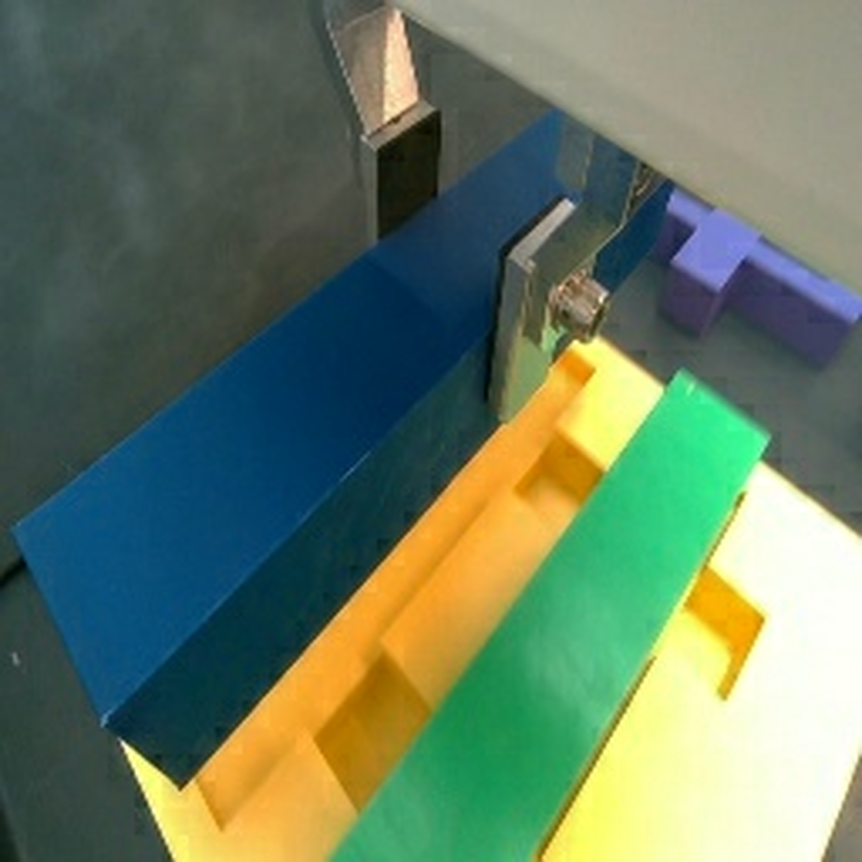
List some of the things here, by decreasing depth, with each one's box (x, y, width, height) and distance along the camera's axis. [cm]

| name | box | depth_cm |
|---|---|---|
| purple plastic block | [650, 189, 60, 77] | 33.5 |
| purple plastic block | [660, 209, 98, 124] | 30.9 |
| purple plastic block | [731, 242, 131, 122] | 30.7 |
| yellow plastic tray | [128, 340, 734, 522] | 17.0 |
| green rectangular block | [333, 374, 435, 488] | 14.2 |

